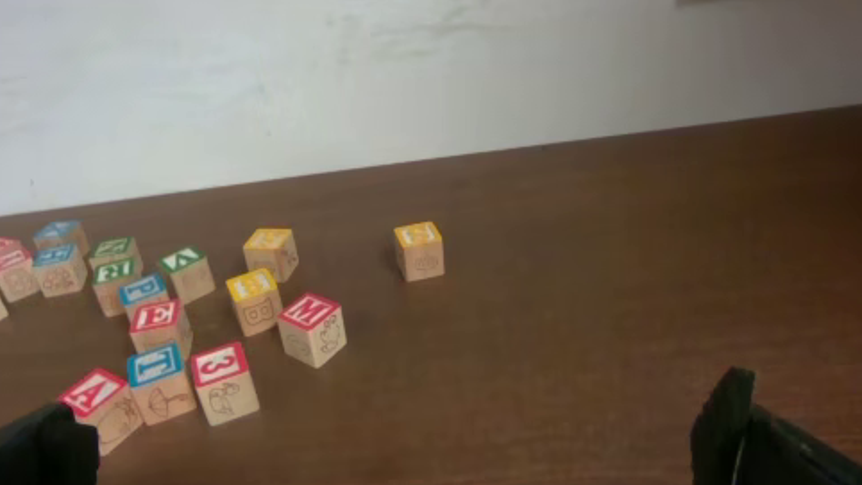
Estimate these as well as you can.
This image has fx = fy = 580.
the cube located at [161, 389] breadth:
3.0 cm
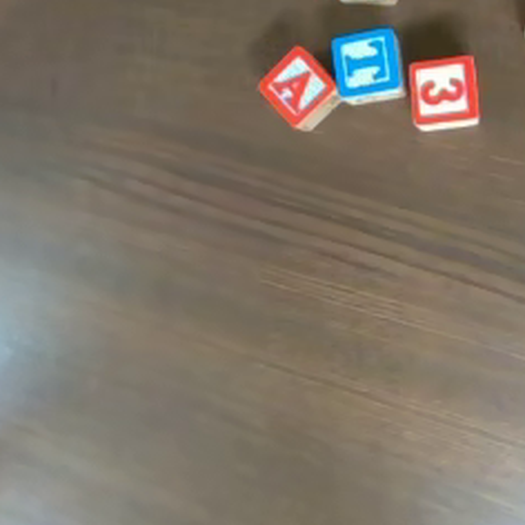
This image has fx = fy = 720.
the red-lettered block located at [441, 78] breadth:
3.0 cm
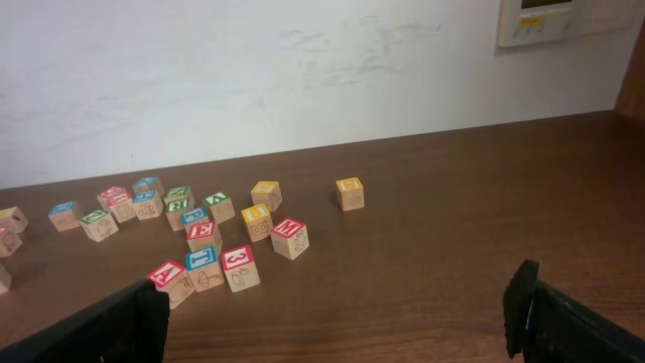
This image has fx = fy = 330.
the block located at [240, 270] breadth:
3.0 cm
